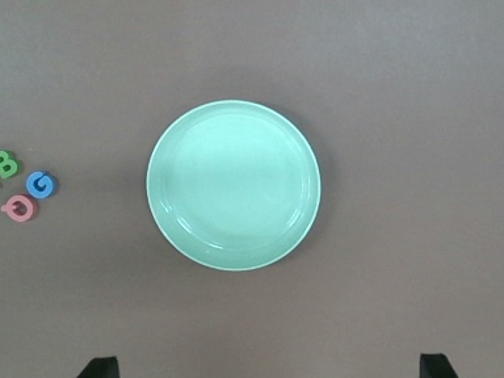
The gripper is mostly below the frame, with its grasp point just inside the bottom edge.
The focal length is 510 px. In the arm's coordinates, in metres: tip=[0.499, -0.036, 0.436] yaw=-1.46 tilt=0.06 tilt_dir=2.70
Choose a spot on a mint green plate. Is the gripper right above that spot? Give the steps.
Mint green plate: at (231, 177)
Where the gripper would land: (302, 168)
Offset right in the image ≈ -0.084 m
Offset up in the image ≈ -0.011 m
Image right, in the arm's axes = (cos(yaw), sin(yaw)) = (cos(-1.46), sin(-1.46)) = (0.111, -0.994)
Image up, in the arm's axes = (-sin(yaw), cos(yaw)) = (0.994, 0.111)
Move = offset right × image right + offset up × image up = -0.084 × (0.111, -0.994) + (-0.011) × (0.994, 0.111) = (-0.020, 0.082) m
Goal = tip + move = (0.499, -0.036) + (-0.020, 0.082) = (0.479, 0.046) m
Distance to move = √((-0.020)² + 0.082²) = 0.084 m
Lined up (within 0.02 m)? 0.084 ≥ 0.02, so no
